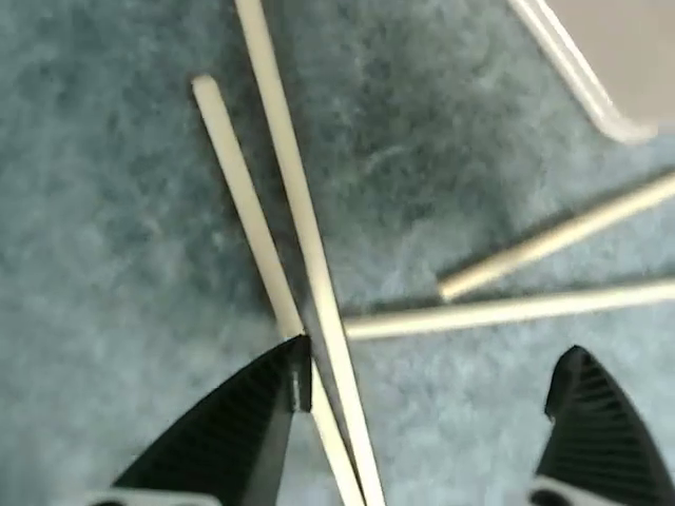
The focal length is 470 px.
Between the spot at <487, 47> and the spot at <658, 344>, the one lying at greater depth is the spot at <658, 344>.
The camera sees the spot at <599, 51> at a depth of 0.140 m.
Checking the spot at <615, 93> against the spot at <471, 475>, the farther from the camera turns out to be the spot at <471, 475>.
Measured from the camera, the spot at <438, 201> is 0.146 m away.
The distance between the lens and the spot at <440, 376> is 0.163 m.
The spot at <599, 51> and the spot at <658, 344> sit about 0.109 m from each other.
